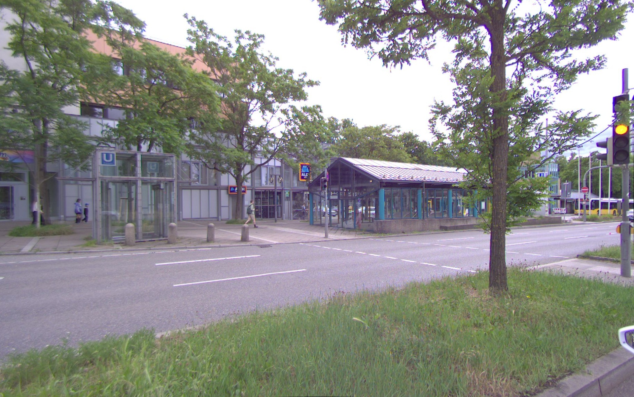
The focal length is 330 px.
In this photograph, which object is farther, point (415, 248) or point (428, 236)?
point (428, 236)

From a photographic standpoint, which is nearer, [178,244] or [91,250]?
[91,250]

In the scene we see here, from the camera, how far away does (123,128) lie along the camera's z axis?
1502 cm

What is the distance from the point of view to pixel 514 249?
1104 cm

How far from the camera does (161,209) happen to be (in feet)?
46.9

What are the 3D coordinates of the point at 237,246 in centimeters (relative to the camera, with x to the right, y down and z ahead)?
(-311, 168, 1234)

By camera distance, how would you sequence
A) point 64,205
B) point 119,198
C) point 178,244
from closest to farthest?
point 178,244 → point 119,198 → point 64,205

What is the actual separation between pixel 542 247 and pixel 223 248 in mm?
11090

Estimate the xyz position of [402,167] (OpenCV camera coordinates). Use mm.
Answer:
(5876, -2262, 22957)

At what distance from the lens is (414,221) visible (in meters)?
20.4

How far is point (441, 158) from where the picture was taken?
4837 mm

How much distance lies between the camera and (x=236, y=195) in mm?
25767

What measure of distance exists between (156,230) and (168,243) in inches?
112

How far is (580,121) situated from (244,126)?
71.4ft

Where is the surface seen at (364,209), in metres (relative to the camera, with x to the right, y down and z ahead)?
(4.77, 0.88, 34.39)

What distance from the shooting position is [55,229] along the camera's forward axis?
49.6 feet

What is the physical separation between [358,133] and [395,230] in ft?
47.3

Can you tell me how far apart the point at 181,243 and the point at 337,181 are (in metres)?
11.4

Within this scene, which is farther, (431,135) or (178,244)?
(178,244)

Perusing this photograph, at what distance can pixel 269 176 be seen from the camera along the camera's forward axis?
27437mm

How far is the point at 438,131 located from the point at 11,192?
27.7 m

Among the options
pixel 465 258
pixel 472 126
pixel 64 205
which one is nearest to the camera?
pixel 472 126

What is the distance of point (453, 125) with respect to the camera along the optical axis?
14.9 ft
